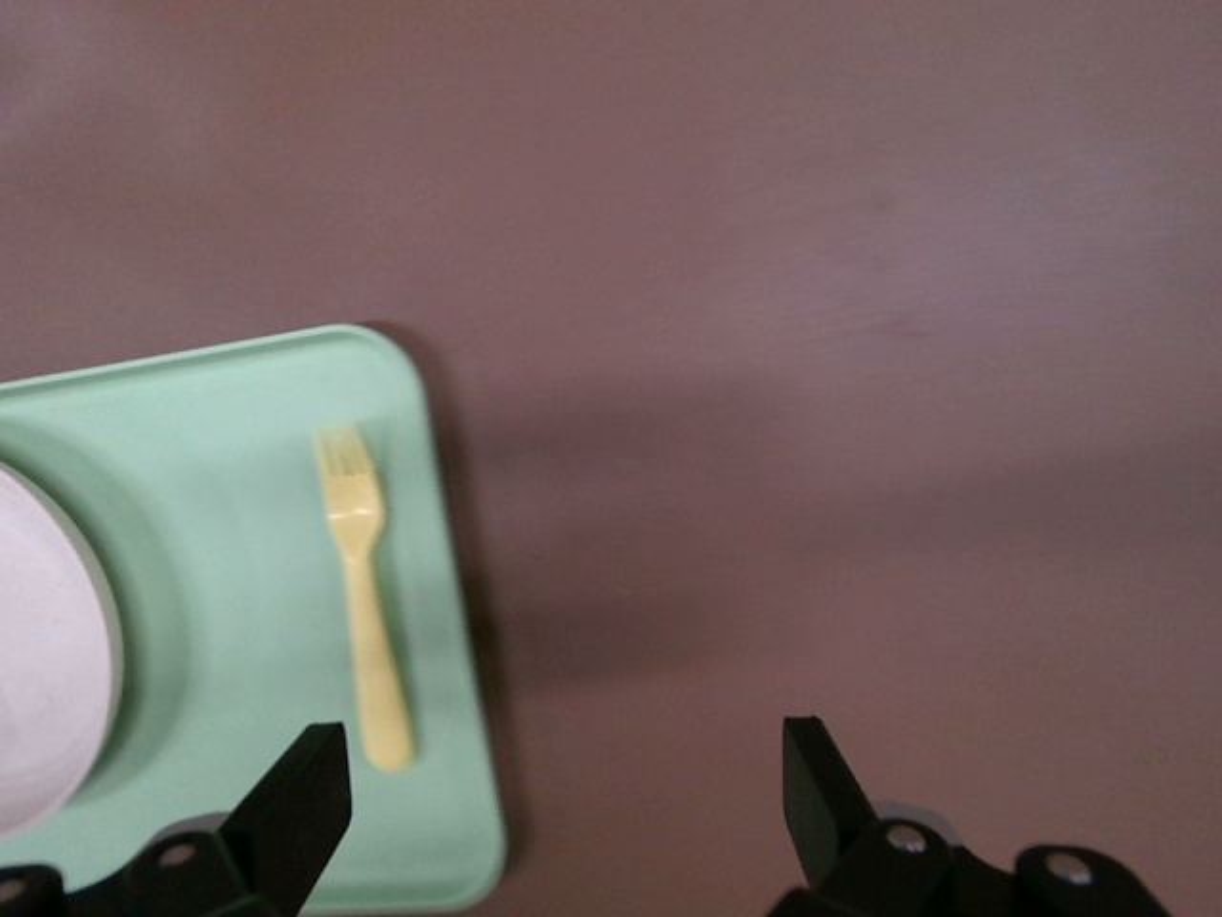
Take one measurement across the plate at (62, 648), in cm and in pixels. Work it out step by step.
Actual span: about 14.0 cm
Opposite edges: (61, 509), (61, 807)
Apparent span = 807 - 509 = 298 px
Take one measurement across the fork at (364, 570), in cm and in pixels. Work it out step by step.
Actual span: about 15.5 cm
Opposite edges: (341, 426), (397, 769)
Apparent span = sqrt((397 - 341)^2 + (769 - 426)^2) = 348 px
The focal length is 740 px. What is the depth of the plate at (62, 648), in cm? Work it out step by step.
Depth = focal length * actual span / apparent span = 740 * 14.0 / 298 = 34.8 cm
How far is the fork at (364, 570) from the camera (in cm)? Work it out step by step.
Depth = focal length * actual span / apparent span = 740 * 15.5 / 348 = 33.0 cm
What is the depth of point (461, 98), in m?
0.292
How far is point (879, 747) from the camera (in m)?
0.304
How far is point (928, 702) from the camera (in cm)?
29.9
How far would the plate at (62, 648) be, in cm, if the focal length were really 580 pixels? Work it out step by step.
Depth = focal length * actual span / apparent span = 580 * 14.0 / 298 = 27.2 cm
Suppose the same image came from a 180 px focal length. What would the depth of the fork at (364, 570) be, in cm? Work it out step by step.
Depth = focal length * actual span / apparent span = 180 * 15.5 / 348 = 8.0 cm
